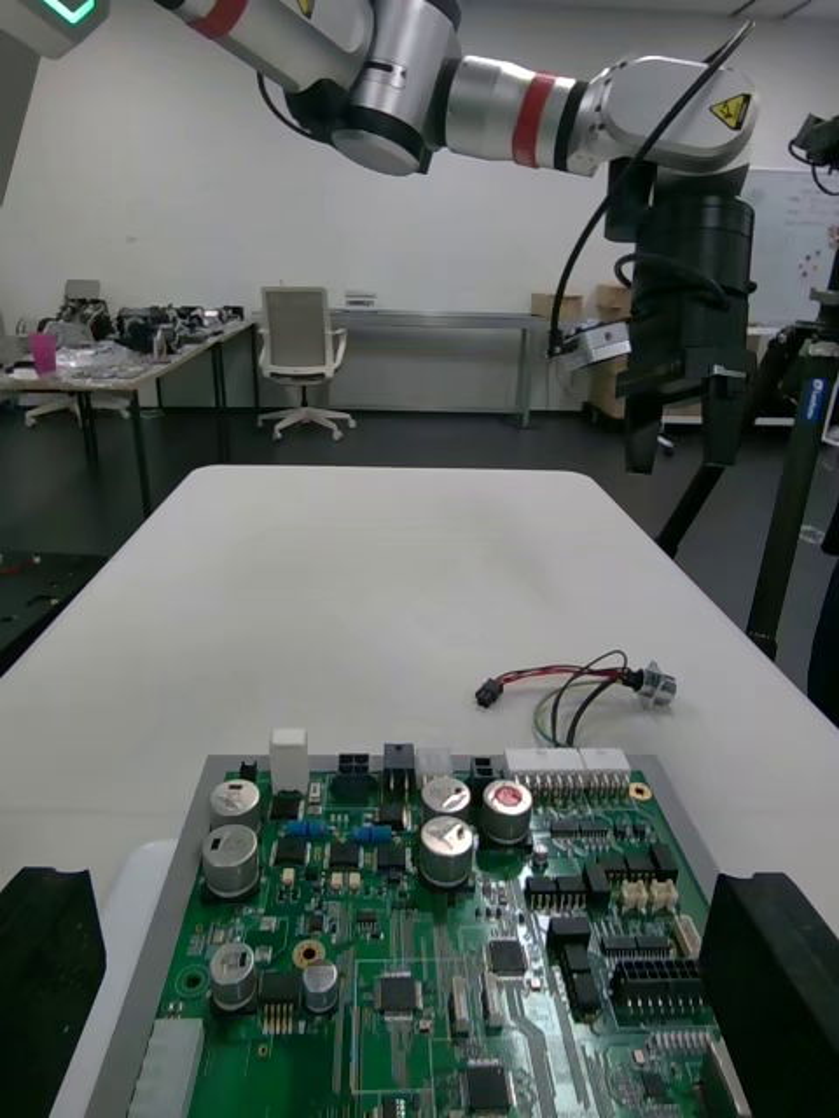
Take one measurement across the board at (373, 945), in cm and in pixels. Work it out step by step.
Physical size: about 15.6 cm
Opposite edges: (177, 945), (684, 945)
Size in pixels = 684 - 177 = 507 px
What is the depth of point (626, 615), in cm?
74.1
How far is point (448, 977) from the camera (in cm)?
20.2
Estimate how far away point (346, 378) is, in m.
4.967
